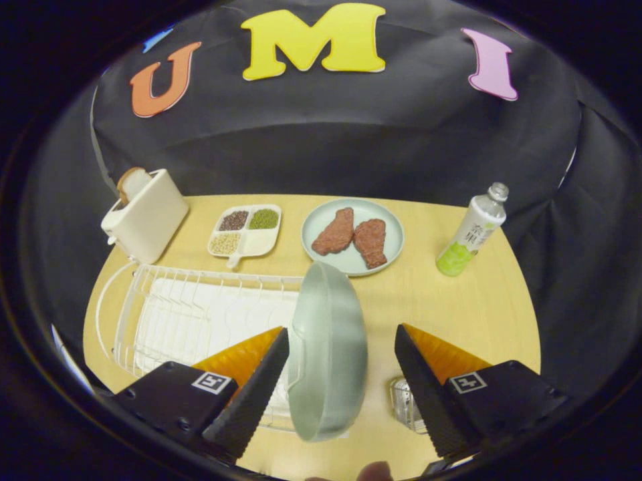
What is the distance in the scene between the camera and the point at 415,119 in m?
0.434

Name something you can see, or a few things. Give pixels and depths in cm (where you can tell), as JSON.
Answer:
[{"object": "small clear holder", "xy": [404, 401]}, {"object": "white wire dish rack", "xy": [178, 314]}, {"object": "leaning bottle", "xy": [471, 232], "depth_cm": 27.0}, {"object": "counter", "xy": [485, 314], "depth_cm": 28.9}, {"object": "plate", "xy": [328, 355]}]

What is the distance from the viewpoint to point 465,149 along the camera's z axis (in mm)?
463

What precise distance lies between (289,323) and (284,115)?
0.556m

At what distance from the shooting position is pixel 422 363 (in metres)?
0.084

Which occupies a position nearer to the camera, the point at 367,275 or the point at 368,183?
the point at 367,275

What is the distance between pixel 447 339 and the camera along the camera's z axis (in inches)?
10.75

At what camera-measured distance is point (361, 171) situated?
0.599 meters

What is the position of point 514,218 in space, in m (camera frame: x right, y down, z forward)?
(0.746, -0.110, 0.579)

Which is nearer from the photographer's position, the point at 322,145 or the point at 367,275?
the point at 367,275

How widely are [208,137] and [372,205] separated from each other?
0.545 m

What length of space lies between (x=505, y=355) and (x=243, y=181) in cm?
88.1

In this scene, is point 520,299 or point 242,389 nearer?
point 242,389

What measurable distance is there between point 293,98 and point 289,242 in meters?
0.423

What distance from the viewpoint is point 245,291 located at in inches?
13.88

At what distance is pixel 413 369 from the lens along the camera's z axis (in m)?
0.088

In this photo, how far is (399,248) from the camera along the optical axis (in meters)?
0.392

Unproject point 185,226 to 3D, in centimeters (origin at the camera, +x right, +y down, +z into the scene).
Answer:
(-38.0, -4.8, 51.3)
